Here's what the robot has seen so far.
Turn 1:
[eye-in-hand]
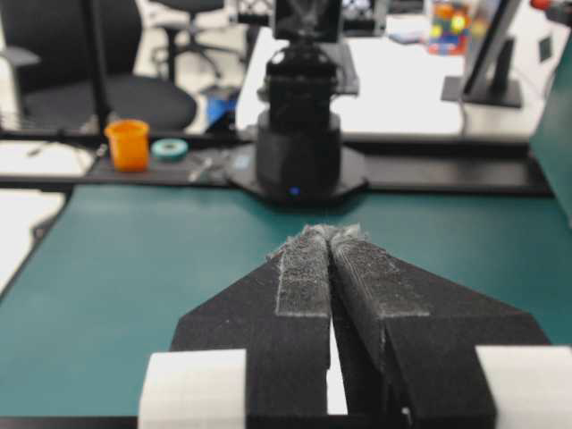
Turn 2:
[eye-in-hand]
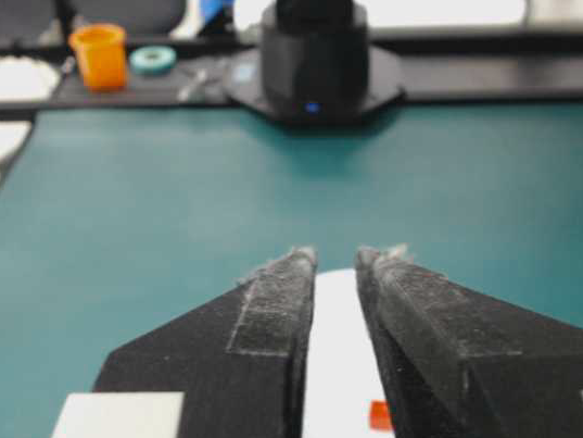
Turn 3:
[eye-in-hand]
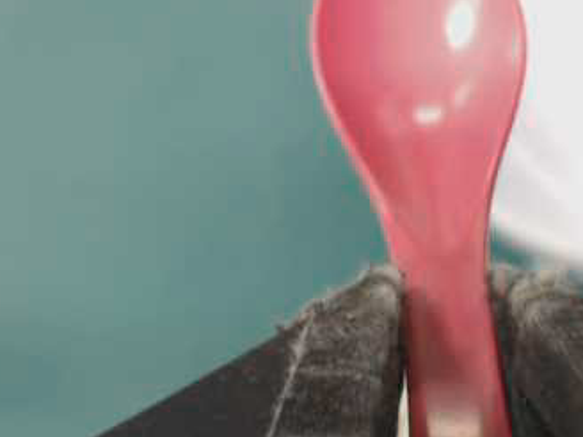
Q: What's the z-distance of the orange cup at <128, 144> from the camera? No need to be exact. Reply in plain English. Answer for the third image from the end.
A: In camera coordinates, the orange cup at <128, 144> has a depth of 0.83 metres.
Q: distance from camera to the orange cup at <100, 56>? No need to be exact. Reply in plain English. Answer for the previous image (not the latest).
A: Measured from the camera, the orange cup at <100, 56> is 0.80 metres away.
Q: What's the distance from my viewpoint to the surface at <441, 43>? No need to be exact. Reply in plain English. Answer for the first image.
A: The surface at <441, 43> appears at a camera distance of 1.55 metres.
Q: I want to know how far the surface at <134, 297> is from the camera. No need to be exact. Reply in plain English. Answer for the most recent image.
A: From the look of it, the surface at <134, 297> is 0.35 metres from the camera.
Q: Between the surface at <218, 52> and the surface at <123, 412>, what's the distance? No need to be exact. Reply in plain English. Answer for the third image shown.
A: Going straight from the surface at <218, 52> to the surface at <123, 412> covers 0.14 metres.
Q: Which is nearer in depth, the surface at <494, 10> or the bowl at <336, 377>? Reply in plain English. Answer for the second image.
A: Comparing how far the surface at <494, 10> and the bowl at <336, 377> are from the camera, the nearer is the bowl at <336, 377>.
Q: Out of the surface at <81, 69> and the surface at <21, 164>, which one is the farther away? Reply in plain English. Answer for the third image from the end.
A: Of the surface at <81, 69> and the surface at <21, 164>, the one farther from the camera is the surface at <81, 69>.
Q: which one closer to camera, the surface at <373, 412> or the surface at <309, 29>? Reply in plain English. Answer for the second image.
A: Of the surface at <373, 412> and the surface at <309, 29>, the one in front from the camera's view is the surface at <373, 412>.
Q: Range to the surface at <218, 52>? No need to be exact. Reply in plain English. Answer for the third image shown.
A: The surface at <218, 52> appears at a camera distance of 0.41 metres.
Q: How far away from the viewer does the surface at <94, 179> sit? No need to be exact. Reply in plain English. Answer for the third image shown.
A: From the look of it, the surface at <94, 179> is 0.38 metres from the camera.
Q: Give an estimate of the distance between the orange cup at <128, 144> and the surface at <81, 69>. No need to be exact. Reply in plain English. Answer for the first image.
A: Straight-line distance, the orange cup at <128, 144> to the surface at <81, 69>: 1.21 metres.
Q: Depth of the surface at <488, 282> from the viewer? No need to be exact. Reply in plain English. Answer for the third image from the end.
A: The distance between the camera and the surface at <488, 282> comes out to 0.66 metres.
